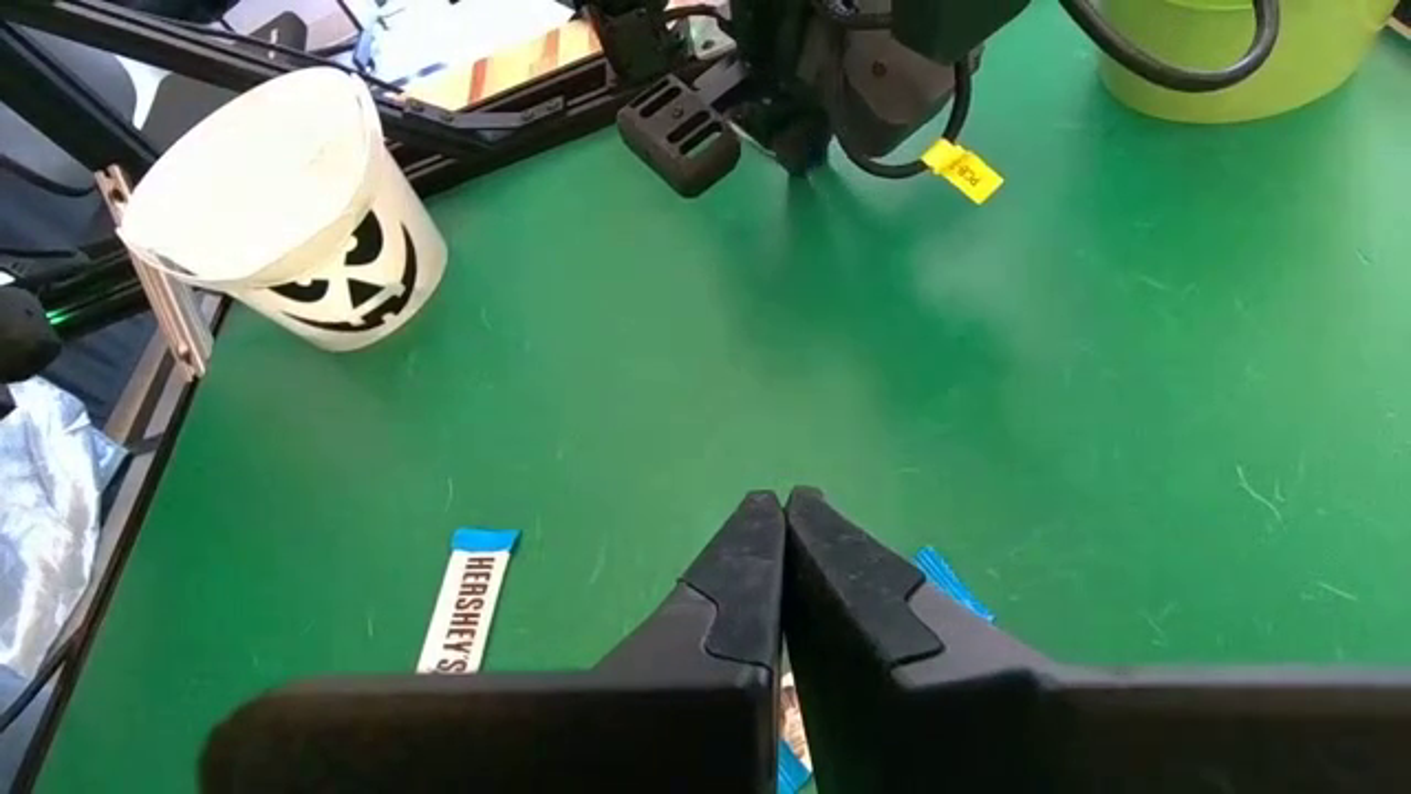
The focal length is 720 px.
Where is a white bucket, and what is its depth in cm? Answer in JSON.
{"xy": [276, 217], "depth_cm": 39.8}
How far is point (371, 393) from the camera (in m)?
0.42
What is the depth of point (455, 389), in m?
0.40
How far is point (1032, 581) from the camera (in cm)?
25.1
